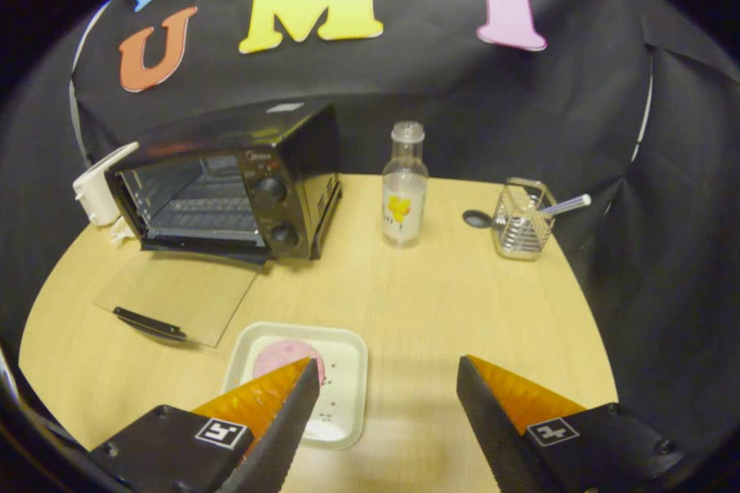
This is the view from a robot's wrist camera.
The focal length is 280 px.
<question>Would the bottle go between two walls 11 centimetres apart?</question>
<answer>Yes.</answer>
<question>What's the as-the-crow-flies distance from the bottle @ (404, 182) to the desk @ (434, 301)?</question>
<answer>~19.0 centimetres.</answer>
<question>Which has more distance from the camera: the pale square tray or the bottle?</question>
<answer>The bottle.</answer>
